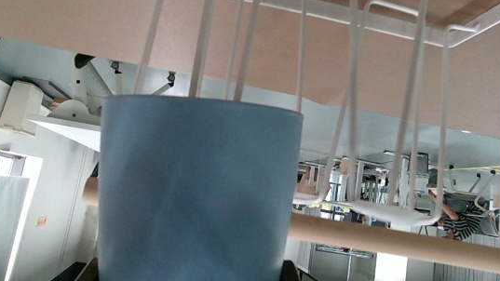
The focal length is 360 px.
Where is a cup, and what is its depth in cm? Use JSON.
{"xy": [194, 235], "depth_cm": 10.3}
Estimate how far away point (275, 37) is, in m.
0.33
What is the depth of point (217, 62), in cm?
41.3
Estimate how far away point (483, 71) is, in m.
0.33
